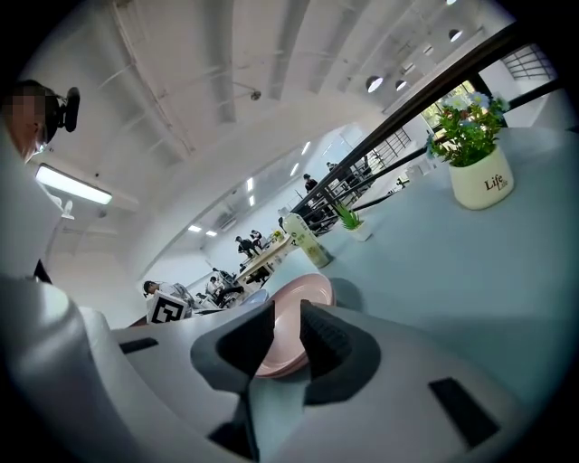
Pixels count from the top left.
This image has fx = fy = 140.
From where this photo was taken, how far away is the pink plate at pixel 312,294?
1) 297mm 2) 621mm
1) 297mm

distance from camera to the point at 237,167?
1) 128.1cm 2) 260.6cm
2) 260.6cm

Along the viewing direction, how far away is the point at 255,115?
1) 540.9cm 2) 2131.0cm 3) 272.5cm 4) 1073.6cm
3) 272.5cm

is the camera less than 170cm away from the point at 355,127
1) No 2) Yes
1) No

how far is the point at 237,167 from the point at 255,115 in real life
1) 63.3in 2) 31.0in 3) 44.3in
1) 63.3in

